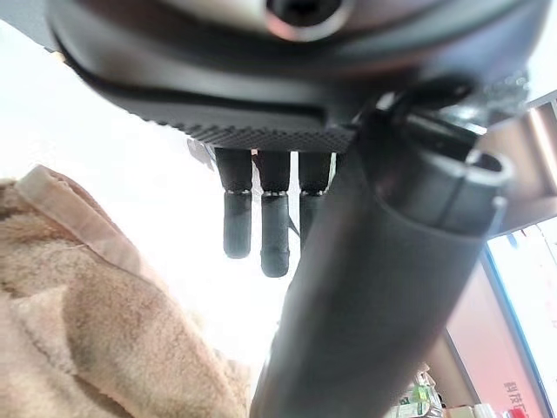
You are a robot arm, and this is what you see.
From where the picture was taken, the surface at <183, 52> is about 0.048 m away.
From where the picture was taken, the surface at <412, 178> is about 0.050 m away.
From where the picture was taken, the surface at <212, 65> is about 0.050 m away.
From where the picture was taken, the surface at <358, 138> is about 0.058 m away.
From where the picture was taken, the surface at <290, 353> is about 0.068 m away.
